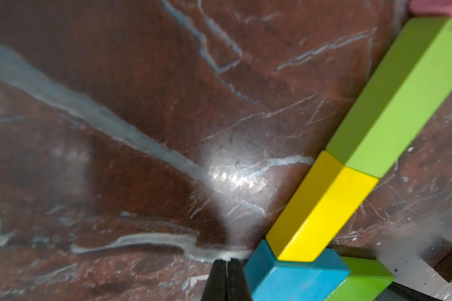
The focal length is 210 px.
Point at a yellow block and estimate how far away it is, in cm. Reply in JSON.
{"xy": [329, 195], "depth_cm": 8.3}
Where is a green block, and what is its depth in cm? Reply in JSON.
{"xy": [431, 55], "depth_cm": 6.4}
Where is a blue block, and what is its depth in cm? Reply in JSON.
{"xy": [282, 282], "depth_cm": 10.1}
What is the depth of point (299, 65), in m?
0.067
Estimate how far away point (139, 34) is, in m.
0.051
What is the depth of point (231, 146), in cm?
7.4
